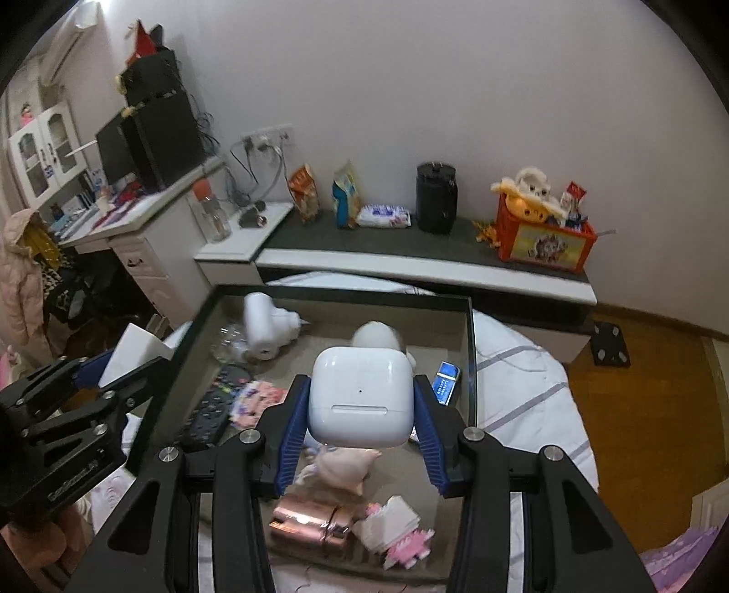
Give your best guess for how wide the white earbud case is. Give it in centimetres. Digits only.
4.0
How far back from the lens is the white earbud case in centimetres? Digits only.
10.2
